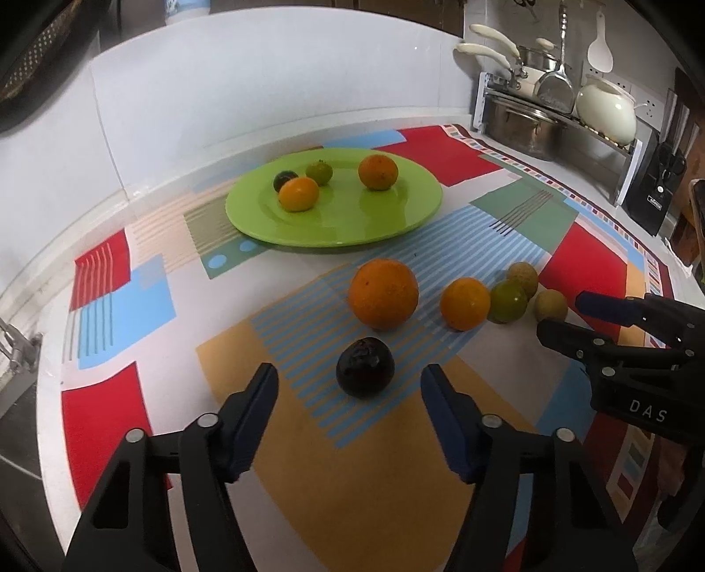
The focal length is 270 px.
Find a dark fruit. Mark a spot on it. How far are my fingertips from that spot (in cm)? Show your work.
Where the fingertips would meet: pixel (348, 369), depth ≈ 13.1 cm
Dark fruit: pixel (365, 366), depth ≈ 12.2 cm
Ahead = object depth − fingertip depth = 12.2 − 13.1 = -0.9 cm
Right of the fingertips ≈ 0.8 cm
Down from the fingertips ≈ -0.4 cm
Total distance = √(ahead² + right² + down²) = √((-0.9)² + 0.8² + (-0.4)²) = 1.3 cm
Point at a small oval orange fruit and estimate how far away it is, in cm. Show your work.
Location: (383, 295)
Edges: (367, 325), (400, 262)
Span in the image = √((400 − 367)² + (325 − 262)²) = 71 px
Physical span ≈ 4.0 cm
Distance from the camera = focal length × physical span / span in the image = 270 × 4.0 / 71 = 15.2 cm
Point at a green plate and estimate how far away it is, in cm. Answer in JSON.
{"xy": [348, 213], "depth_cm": 24.1}
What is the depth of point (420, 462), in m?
0.110
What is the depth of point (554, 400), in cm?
12.2
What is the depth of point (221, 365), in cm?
14.6
